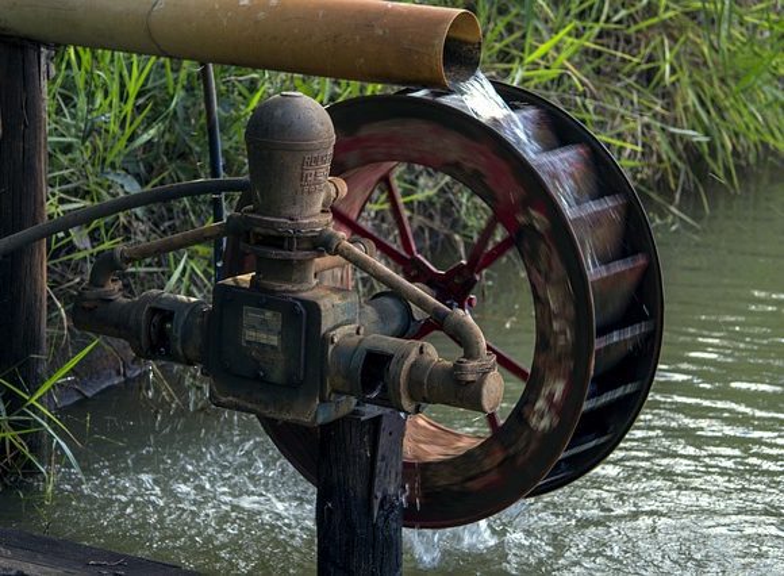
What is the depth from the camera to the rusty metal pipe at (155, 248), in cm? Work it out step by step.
Edges: (88, 282), (225, 221)
Real size across the view ≈ 34.9 cm
Apparent size = √((225 - 88)² + (282 - 221)²) = 150 px
Focal length ≈ 2710 px
Depth = focal length × real size / apparent size = 2710 × 34.9 / 150 = 630.5 cm
